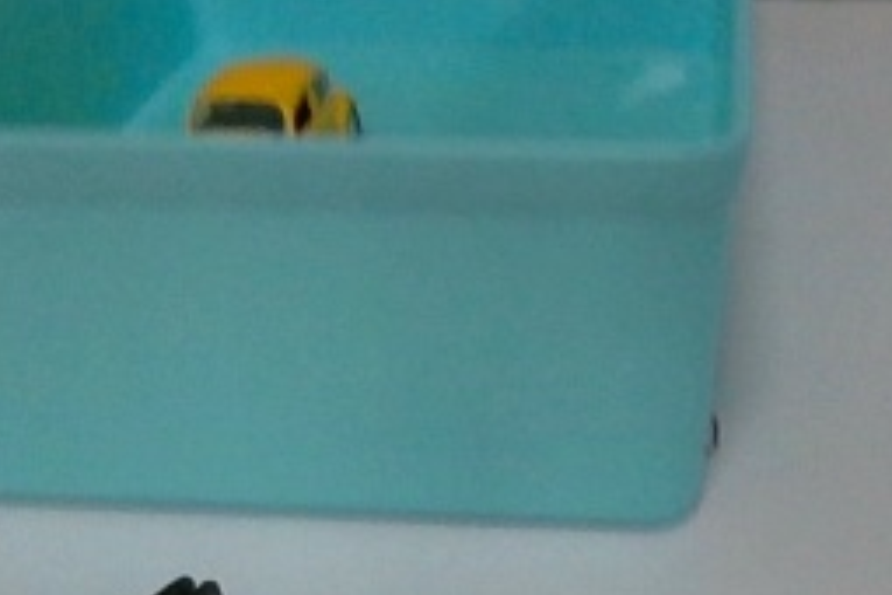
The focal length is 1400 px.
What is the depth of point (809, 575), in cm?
34.3
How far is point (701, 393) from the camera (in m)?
0.331
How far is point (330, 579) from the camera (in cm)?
34.0
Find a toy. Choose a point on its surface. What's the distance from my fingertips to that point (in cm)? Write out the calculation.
Where the fingertips would meet: pixel (765, 591), depth ~ 10.2 cm
Toy: pixel (274, 92), depth ~ 49.6 cm
Ahead = object depth - fingertip depth = 49.6 - 10.2 = 39.4 cm
Right of the fingertips ~ -14.0 cm
Down from the fingertips ~ -9.4 cm
Straight-line distance = sqrt(ahead**2 + right**2 + down**2) = sqrt(39.4**2 + (-14.0)**2 + (-9.4)**2) = 42.9 cm
